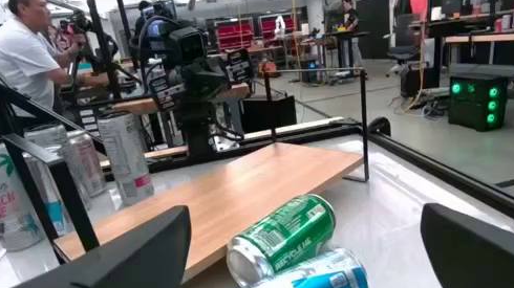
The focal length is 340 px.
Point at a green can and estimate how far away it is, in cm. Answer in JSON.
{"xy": [285, 238], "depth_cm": 34.7}
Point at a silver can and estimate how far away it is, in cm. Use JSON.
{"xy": [118, 126], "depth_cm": 53.5}
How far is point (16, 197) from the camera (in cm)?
48.4
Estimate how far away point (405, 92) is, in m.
4.207
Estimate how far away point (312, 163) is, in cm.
54.4
